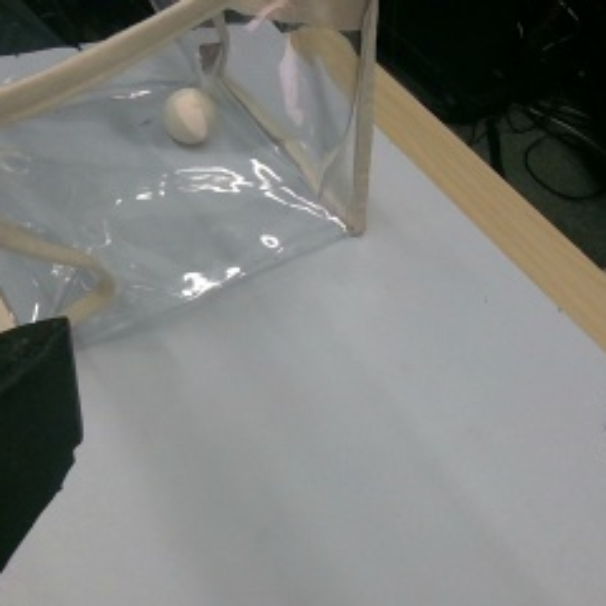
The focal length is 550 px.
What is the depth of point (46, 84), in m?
0.160
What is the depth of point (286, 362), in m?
0.330
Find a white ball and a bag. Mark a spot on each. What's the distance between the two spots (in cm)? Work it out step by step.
White ball: pixel (188, 107), depth ≈ 41.5 cm
Bag: pixel (135, 145), depth ≈ 41.0 cm
Difference in the image plane ≈ 4.9 cm
Depth difference = 41.5 − 41.0 = 0.5 cm
Total distance = √(difference in the image plane² + depth difference²) = √(4.9² + 0.5²) = 4.9 cm
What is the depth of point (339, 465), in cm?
29.9
